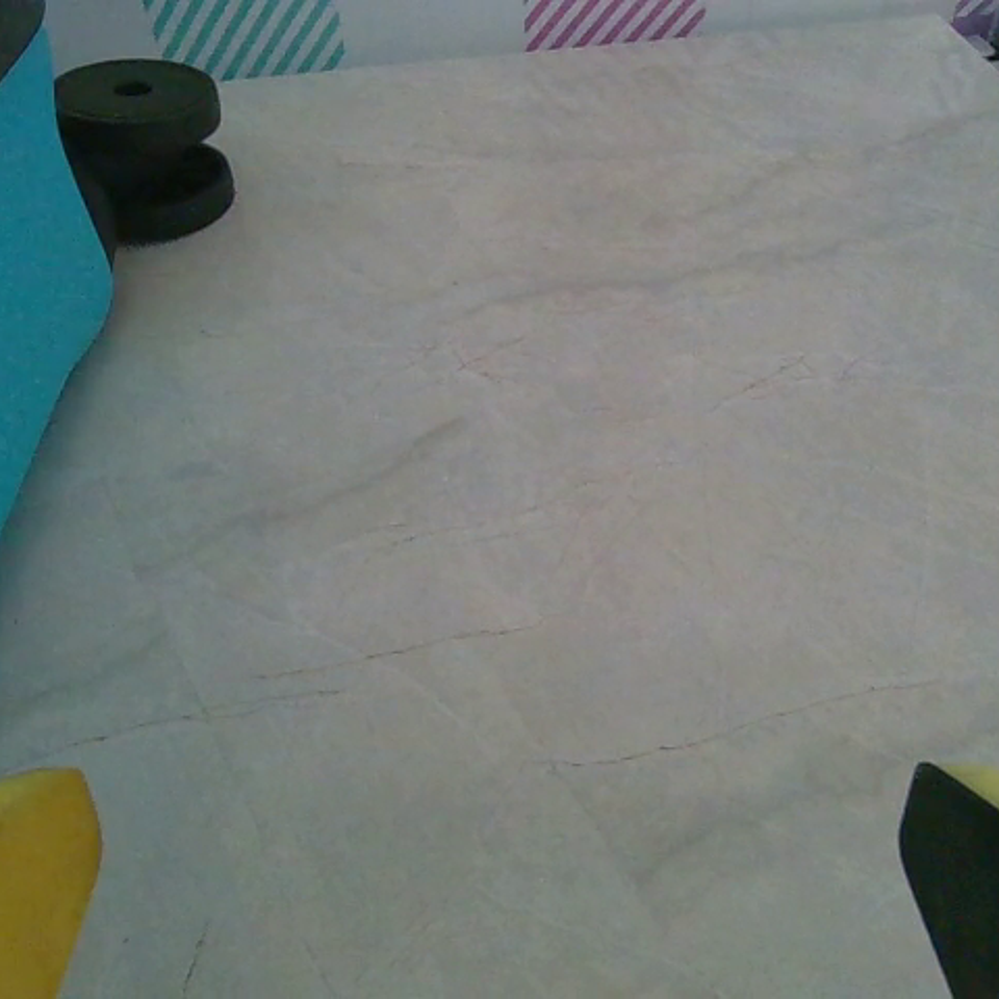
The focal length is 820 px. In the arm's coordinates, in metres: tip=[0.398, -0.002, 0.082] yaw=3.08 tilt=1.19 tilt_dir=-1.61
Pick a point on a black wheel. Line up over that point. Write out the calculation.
Black wheel: at (190, 196)
Going straight down, the gripper lands at: (519, 959)
Offset right in the image ≈ -0.113 m
Offset up in the image ≈ 0.244 m
Image right, in the arm's axes = (cos(yaw), sin(yaw)) = (cos(3.08), sin(3.08)) = (-0.998, 0.062)
Image up, in the arm's axes = (-sin(yaw), cos(yaw)) = (-0.062, -0.998)
Move = offset right · image right + offset up · image up = -0.113 · (-0.998, 0.062) + 0.244 · (-0.062, -0.998) = (0.098, -0.251) m
Target = tip + move = (0.398, -0.002) + (0.098, -0.251) = (0.496, -0.253) m
Distance to move = √(0.098² + (-0.251)²) = 0.269 m
Lined up to begin with (within 0.02 m)? 0.269 ≥ 0.02, so no
